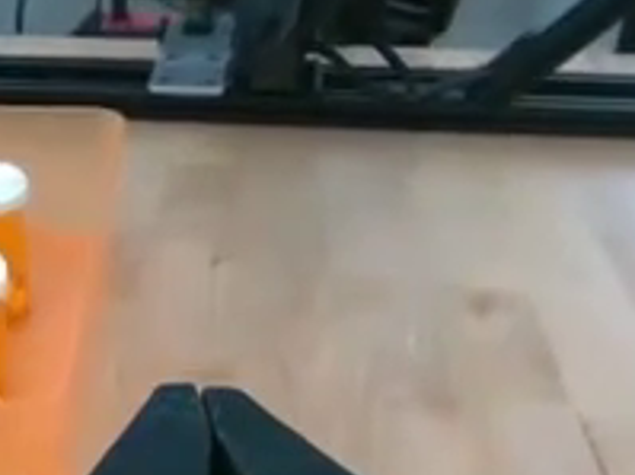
- the spot at 119,227 depth from viewpoint: 56 centimeters
- the spot at 167,39 depth from viewpoint: 77 centimeters
- the spot at 276,218 depth from viewpoint: 58 centimeters
- the spot at 253,109 depth from viewpoint: 70 centimeters
- the spot at 161,183 depth from viewpoint: 61 centimeters
- the spot at 221,43 depth from viewpoint: 78 centimeters
- estimated 3D distance, the spot at 221,43 to the spot at 276,218: 24 centimeters
- direct distance the spot at 167,39–the spot at 161,183: 20 centimeters
